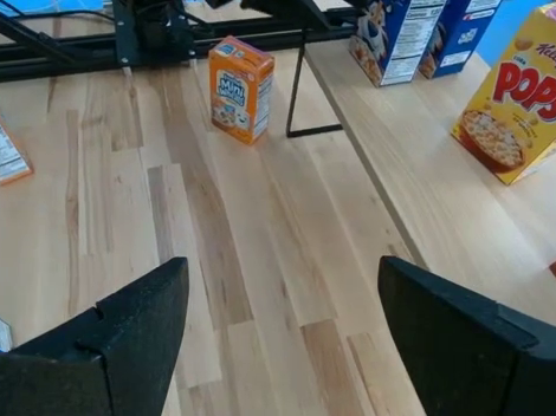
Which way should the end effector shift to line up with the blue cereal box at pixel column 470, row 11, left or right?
Right, no doubt.
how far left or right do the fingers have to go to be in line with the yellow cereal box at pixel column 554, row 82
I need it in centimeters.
20.3 cm to the right, roughly.
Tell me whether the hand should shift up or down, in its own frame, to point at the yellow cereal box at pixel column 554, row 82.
Shift up.
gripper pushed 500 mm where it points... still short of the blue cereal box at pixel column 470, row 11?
no
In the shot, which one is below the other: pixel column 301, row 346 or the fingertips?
In the shot, pixel column 301, row 346 is below the fingertips.
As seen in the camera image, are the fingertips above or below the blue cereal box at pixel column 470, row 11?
The fingertips appear below the blue cereal box at pixel column 470, row 11 in the camera image.
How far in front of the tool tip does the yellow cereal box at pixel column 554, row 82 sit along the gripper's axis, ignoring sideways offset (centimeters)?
Approx. 18.8 cm.
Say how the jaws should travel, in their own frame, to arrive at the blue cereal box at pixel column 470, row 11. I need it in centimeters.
The gripper should go 18.8 cm to the right, 10.1 cm up and 29.1 cm forward.
